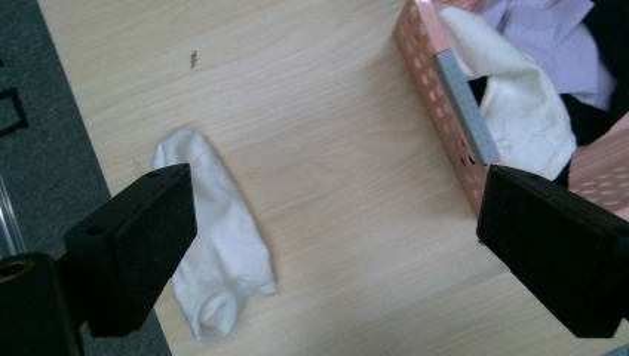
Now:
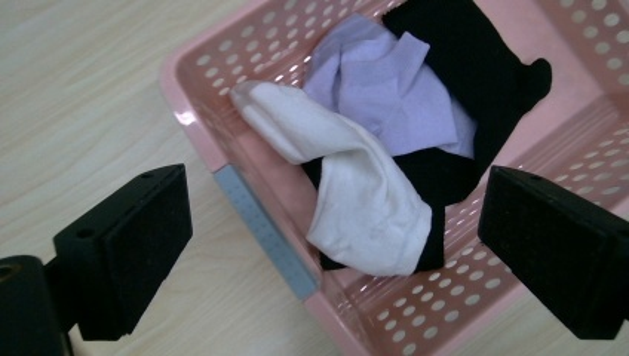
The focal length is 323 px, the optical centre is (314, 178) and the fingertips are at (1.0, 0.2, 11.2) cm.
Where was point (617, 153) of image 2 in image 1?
out of view
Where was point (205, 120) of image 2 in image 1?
[433, 6]
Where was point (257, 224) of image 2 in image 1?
[464, 98]
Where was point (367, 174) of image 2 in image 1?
[530, 93]
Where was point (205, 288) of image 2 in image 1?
[355, 172]
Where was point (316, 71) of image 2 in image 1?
[488, 9]
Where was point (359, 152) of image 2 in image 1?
[529, 73]
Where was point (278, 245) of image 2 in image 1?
[478, 117]
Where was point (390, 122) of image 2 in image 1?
[544, 64]
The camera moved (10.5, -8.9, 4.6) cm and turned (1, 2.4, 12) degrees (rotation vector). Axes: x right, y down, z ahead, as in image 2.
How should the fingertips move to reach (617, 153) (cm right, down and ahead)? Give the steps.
In image 1: out of view, so can't triangulate
Depth ≈ 22.0 cm
Right of the camera ≈ 20.9 cm
Down from the camera ≈ -1.7 cm
From the fingertips = (right, down, depth) - fingertips = (20.9, -1.7, 22.0) - (1.0, 0.2, 11.2) = (19.9, -1.9, 10.8) cm
Between the fingers? no
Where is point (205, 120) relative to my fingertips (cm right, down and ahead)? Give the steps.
In image 1: (433, 6)
Lens distortion: small
With the camera's turn undone = (433, 6) rotated by (-1, -2.4, -12) degrees = (380, -4)
Parallax in x = 380 - 205 = 175 px
Pixels from centre = 380 - 314 = 66 px
Depth = (focal length × move right - pixels from centre × move ahead) / parallax = (323 × 10.5 - 66 × 4.6) / 175 = (3391.5 - 303.6) / 175 = 3087.9 / 175 = 17.6 cm
Right of the camera = (x - centre x) × depth / focal length = (205 - 314) × 17.6 / 323 = -5.9 cm
Down from the camera = (y - centre y) × depth / focal length = (120 - 178) × 17.6 / 323 = -3.2 cm
From the fingertips = (right, down, depth) - fingertips = (-5.9, -3.2, 17.6) - (1.0, 0.2, 11.2) = (-6.9, -3.4, 6.4) cm
Between the fingers? no
